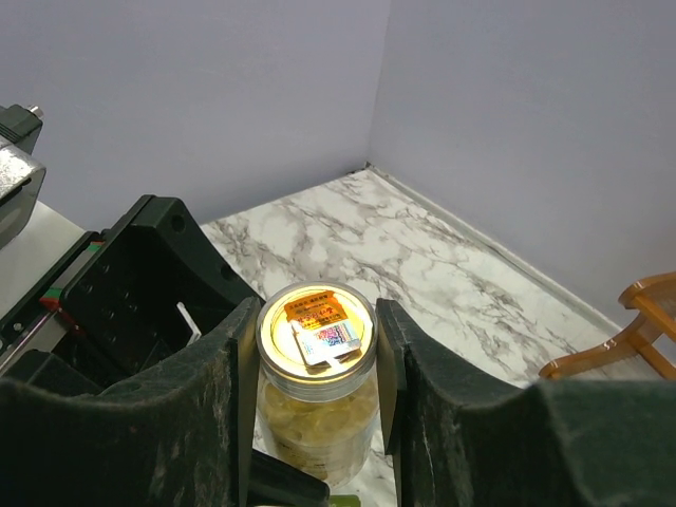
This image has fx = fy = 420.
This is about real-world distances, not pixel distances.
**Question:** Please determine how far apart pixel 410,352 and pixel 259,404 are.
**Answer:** I'd say 7.5 cm.

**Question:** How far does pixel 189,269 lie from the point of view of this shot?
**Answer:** Roughly 17.3 cm.

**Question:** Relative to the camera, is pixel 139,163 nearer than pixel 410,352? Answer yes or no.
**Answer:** no

